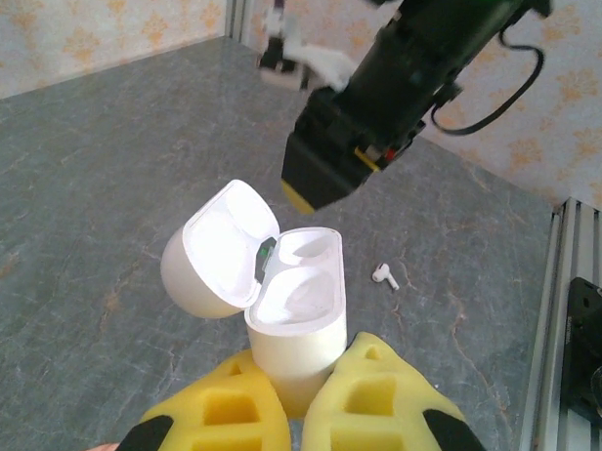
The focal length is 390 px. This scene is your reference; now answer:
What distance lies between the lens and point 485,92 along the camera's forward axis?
0.65 metres

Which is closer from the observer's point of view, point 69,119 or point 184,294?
point 184,294

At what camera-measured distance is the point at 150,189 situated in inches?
17.52

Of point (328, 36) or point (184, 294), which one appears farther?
point (328, 36)

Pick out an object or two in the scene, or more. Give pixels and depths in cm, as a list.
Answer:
- table [104,184]: 43.2 cm
- charging case [294,321]: 7.9 cm
- white earbud [384,275]: 42.7 cm

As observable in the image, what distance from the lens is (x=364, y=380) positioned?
0.07 meters

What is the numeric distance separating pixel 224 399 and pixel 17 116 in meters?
0.56

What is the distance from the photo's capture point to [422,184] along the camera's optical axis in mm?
583

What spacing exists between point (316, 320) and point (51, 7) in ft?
2.06

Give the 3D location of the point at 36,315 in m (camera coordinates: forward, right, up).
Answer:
(0.316, -0.222, -0.076)

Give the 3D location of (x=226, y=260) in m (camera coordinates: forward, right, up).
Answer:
(0.083, -0.016, -0.007)

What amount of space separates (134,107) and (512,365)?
576 millimetres

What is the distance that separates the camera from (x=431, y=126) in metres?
0.72

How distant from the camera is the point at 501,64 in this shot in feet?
2.01

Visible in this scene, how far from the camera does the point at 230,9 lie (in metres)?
0.78

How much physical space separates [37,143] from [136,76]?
8.39 inches

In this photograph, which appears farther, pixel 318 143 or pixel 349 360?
pixel 318 143

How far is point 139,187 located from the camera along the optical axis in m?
0.44
